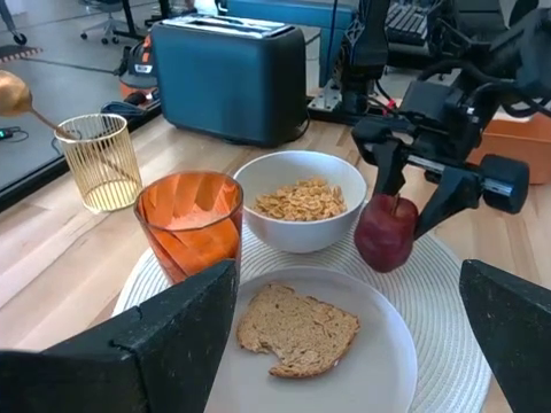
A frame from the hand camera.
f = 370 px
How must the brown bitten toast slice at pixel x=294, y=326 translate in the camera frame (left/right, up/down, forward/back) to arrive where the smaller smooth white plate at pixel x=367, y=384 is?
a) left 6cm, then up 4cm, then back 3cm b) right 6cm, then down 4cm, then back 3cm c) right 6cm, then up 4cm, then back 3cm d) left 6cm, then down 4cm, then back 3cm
b) right 6cm, then down 4cm, then back 3cm
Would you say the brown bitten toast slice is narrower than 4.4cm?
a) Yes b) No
b) No
